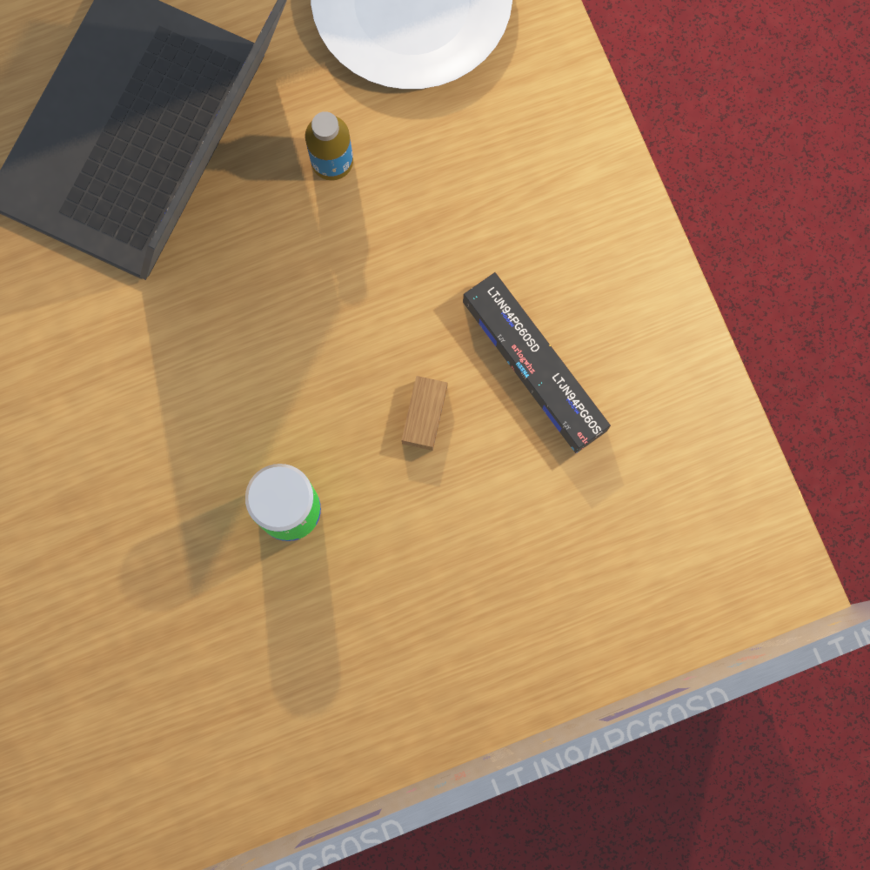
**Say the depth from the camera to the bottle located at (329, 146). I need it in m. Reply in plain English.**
The bottle located at (329, 146) appears at a camera distance of 1.64 m.

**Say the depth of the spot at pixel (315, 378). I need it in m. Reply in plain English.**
The spot at pixel (315, 378) appears at a camera distance of 1.69 m.

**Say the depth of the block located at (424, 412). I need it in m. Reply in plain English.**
The block located at (424, 412) appears at a camera distance of 1.65 m.

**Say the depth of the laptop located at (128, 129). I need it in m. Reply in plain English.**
The laptop located at (128, 129) appears at a camera distance of 1.73 m.

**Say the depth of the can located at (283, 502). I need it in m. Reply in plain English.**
The can located at (283, 502) appears at a camera distance of 1.55 m.

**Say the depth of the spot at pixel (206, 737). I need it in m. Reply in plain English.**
The spot at pixel (206, 737) appears at a camera distance of 1.61 m.

